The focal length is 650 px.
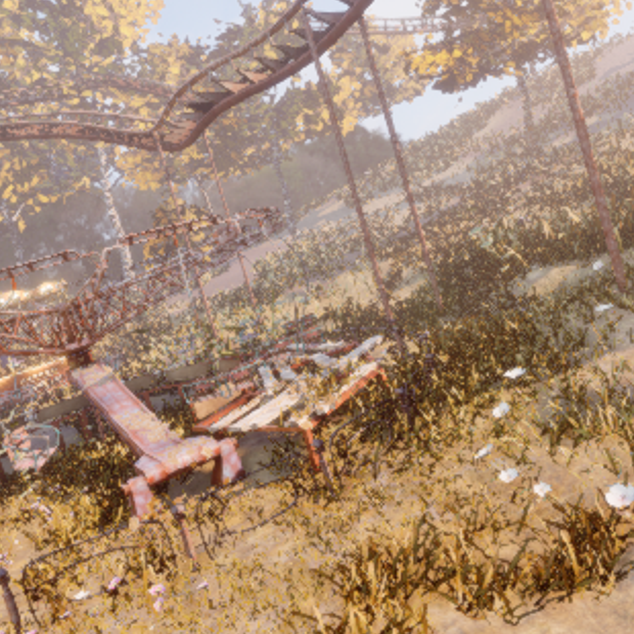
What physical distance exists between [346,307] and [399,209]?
21.8m

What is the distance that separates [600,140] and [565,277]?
24.7m

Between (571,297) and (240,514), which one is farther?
(571,297)

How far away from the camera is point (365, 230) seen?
18.8m

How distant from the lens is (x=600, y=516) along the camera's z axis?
6588 millimetres

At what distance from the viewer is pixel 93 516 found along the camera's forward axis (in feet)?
31.2

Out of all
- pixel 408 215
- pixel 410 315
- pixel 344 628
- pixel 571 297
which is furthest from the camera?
pixel 408 215

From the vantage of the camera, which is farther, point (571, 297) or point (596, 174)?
point (571, 297)

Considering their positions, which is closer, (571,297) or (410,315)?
(571,297)

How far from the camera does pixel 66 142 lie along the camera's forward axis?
200ft

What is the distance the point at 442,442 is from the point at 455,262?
1432 centimetres

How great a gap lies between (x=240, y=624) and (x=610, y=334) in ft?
25.2

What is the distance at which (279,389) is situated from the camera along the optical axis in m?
12.4

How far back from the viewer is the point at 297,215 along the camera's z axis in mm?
72531

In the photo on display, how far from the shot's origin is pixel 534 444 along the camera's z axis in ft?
25.5

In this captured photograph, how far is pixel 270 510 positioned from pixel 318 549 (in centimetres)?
170

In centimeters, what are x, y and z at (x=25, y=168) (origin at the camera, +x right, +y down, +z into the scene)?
(-2924, -1486, 6186)

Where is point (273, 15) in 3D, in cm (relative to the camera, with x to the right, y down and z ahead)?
(-392, -2548, 5460)

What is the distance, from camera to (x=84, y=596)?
22.1ft

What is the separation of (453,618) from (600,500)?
2.15 m

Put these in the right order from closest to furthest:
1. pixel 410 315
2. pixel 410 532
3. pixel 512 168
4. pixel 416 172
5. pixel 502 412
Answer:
1. pixel 410 532
2. pixel 502 412
3. pixel 410 315
4. pixel 512 168
5. pixel 416 172

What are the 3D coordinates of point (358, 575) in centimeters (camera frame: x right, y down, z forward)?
(33, 226, 589)

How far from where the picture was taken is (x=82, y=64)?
6388 centimetres
